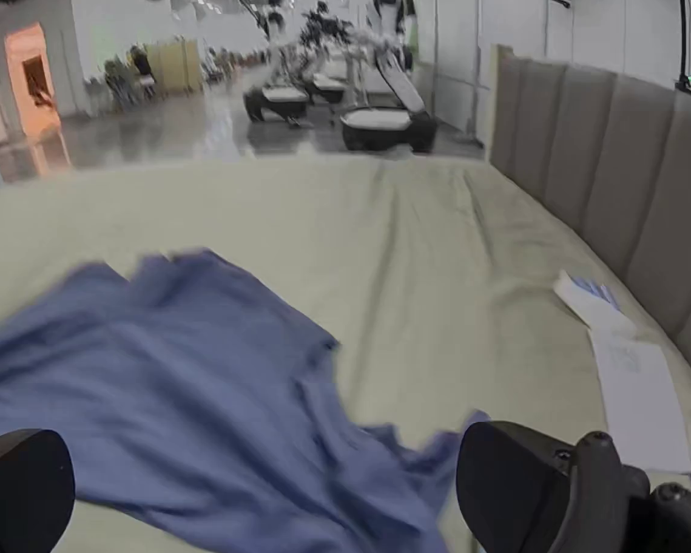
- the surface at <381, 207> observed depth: 0.71 m.
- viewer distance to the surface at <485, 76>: 2.70 m.
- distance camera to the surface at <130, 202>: 0.70 m.
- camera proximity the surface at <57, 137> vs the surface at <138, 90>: The surface at <57, 137>.
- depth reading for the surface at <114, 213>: 0.64 m.
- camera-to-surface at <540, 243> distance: 0.63 m.
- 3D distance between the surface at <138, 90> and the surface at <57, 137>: 2.14 m.
